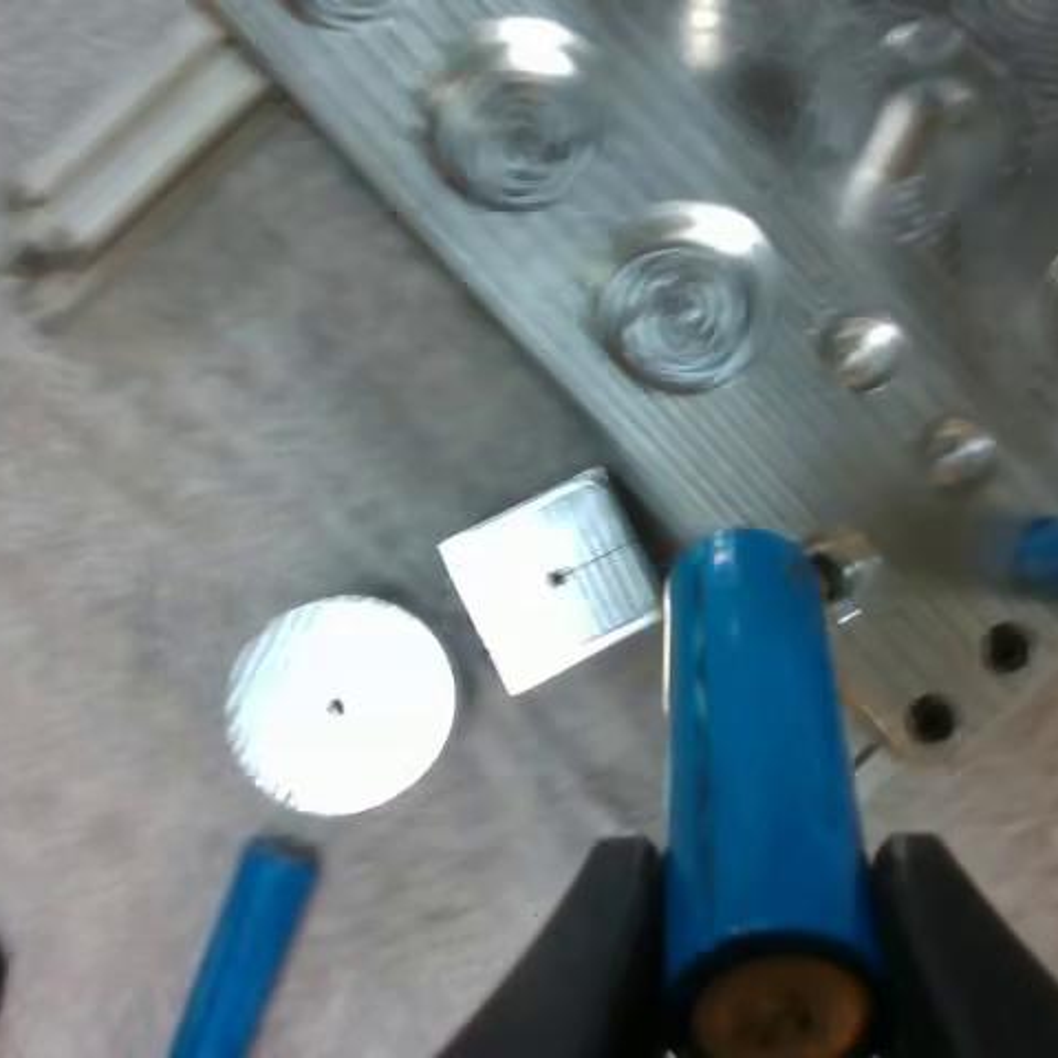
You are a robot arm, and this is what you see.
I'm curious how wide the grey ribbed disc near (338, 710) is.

The grey ribbed disc near (338, 710): about 5.2 centimetres.

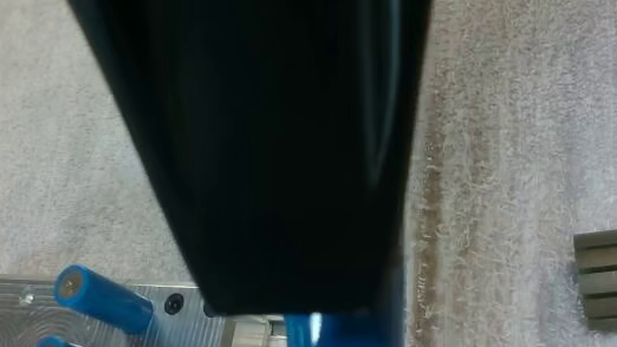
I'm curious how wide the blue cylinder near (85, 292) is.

The blue cylinder near (85, 292): about 1.7 centimetres.

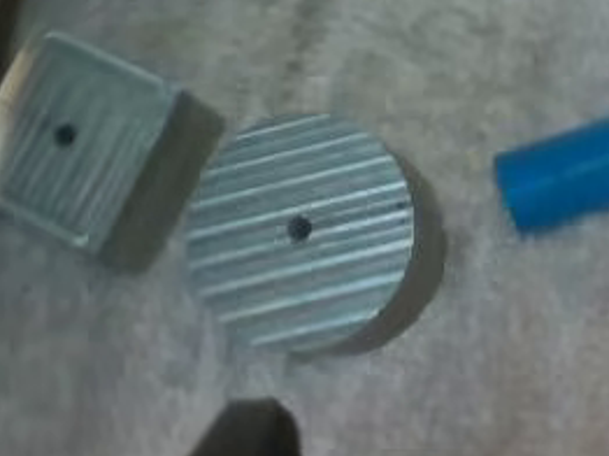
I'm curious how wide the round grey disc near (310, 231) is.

The round grey disc near (310, 231): about 5.0 centimetres.

